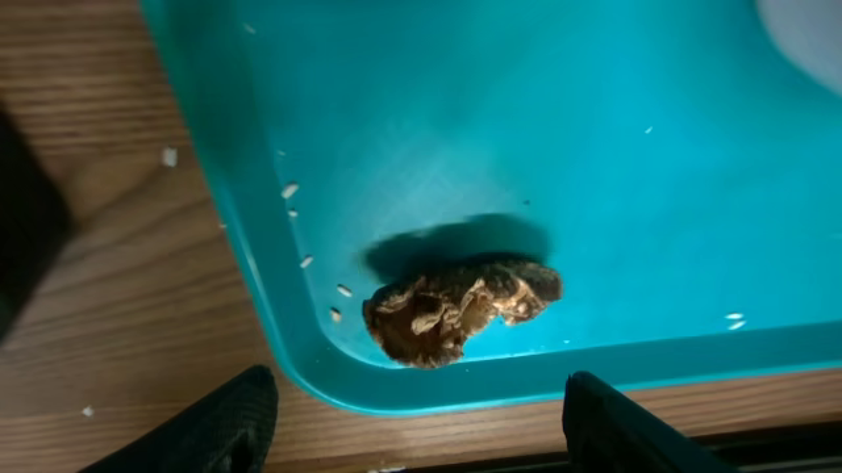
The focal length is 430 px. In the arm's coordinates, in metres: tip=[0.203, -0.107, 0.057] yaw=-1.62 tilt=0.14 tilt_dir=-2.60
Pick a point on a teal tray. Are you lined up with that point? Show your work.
Teal tray: pixel (603, 132)
Going straight down, the gripper lands at: (406, 232)
Gap right in the image ≈ 0.063 m
Gap up in the image ≈ 0.035 m
Image right, in the arm's axes = (cos(yaw), sin(yaw)) = (cos(-1.62), sin(-1.62)) = (-0.049, -0.999)
Image up, in the arm's axes = (-sin(yaw), cos(yaw)) = (0.999, -0.049)
Move = gap right · image right + gap up · image up = 0.063 · (-0.049, -0.999) + 0.035 · (0.999, -0.049) = (0.032, -0.065) m
Target = tip + move = (0.203, -0.107) + (0.032, -0.065) = (0.235, -0.172) m
Length of the move = √(0.032² + (-0.065)²) = 0.072 m
Lined up (within 0.02 m)? 0.072 ≥ 0.02, so no
